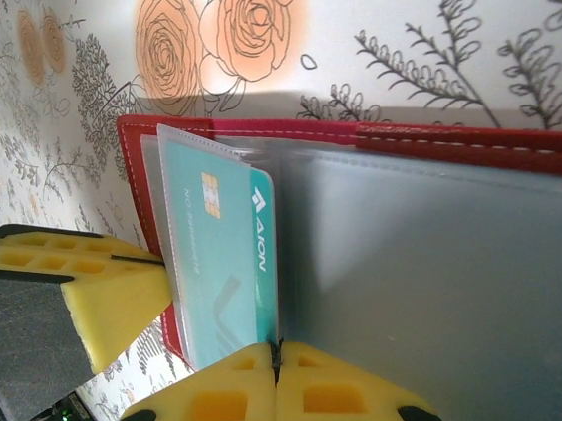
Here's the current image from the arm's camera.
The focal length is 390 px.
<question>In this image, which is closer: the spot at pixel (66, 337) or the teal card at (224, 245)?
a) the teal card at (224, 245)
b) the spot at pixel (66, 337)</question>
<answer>a</answer>
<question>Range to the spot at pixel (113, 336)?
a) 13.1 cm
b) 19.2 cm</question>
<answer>a</answer>
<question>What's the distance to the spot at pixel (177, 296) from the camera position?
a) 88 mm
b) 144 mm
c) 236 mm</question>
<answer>b</answer>
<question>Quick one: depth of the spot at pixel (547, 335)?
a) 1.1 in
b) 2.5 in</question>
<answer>b</answer>
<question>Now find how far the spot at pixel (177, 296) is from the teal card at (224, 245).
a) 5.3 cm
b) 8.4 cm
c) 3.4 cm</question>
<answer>a</answer>
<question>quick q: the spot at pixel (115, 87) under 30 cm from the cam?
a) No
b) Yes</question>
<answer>b</answer>
